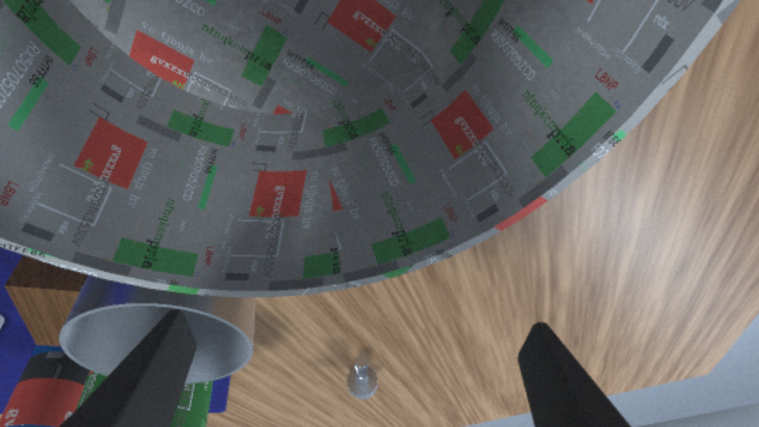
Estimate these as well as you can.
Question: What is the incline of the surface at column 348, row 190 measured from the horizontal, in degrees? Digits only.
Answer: 75

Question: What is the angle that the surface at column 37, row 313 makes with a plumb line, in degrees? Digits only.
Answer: 90

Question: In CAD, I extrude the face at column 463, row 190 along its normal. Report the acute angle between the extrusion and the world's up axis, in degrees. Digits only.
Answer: 79

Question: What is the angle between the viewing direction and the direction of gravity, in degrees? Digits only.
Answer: 46

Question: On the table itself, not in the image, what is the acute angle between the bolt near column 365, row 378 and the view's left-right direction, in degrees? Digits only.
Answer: 90

